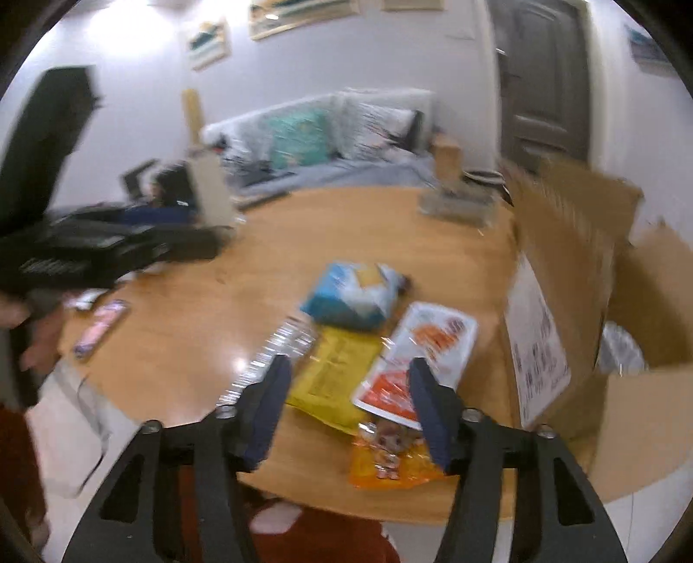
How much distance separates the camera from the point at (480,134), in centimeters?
136.1 centimeters, roughly.

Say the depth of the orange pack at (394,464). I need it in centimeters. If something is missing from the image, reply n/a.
I'd estimate 15.7 centimeters.

